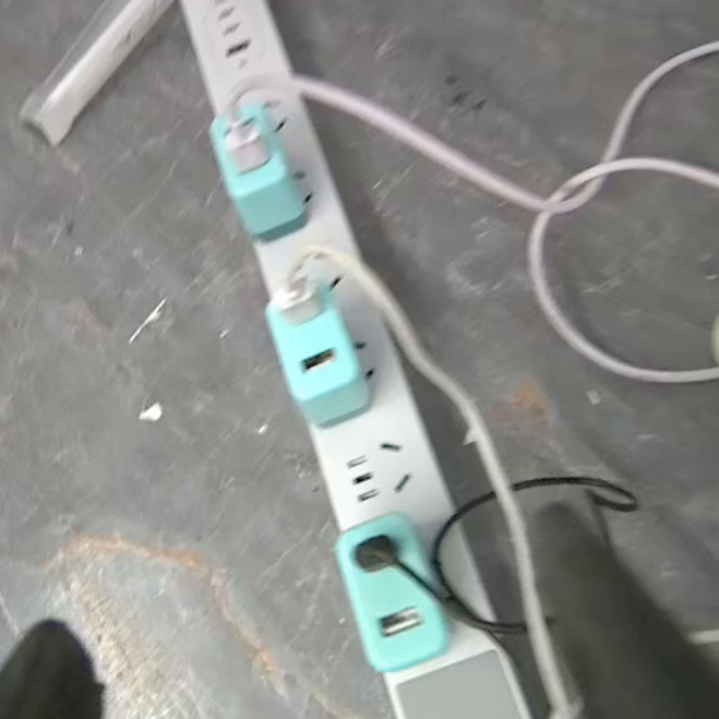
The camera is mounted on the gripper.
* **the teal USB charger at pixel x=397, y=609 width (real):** 3 centimeters.
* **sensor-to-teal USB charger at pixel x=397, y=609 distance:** 27 centimeters.
